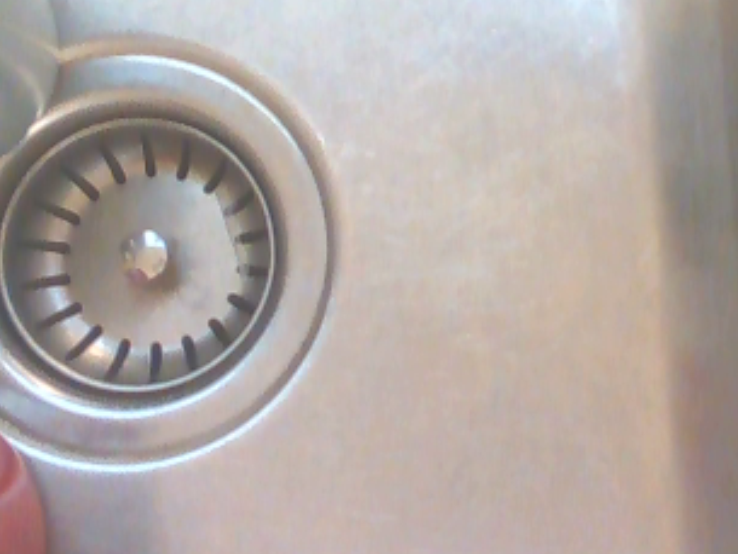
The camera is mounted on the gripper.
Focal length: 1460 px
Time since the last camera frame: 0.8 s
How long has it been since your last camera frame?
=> 0.8 seconds
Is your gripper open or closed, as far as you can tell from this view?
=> Can't tell from this view
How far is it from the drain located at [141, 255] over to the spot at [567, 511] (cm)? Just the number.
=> 13.1
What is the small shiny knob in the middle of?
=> The small shiny knob is in the middle of the slotted metal strainer.
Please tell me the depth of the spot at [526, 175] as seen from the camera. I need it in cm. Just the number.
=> 39.1
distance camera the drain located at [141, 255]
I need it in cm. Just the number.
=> 39.4
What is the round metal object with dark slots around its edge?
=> It is a sink drain strainer.
